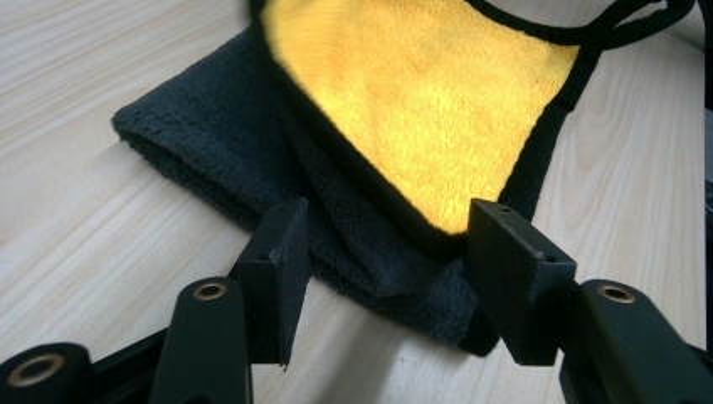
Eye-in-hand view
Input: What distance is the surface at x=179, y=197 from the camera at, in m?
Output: 0.134
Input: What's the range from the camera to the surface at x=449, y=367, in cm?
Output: 12.6
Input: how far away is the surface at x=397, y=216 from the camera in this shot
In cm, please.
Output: 11.1
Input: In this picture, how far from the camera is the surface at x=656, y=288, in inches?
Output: 6.4
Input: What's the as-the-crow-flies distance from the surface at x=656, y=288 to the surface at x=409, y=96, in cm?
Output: 14.3
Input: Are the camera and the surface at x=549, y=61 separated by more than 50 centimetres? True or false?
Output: false
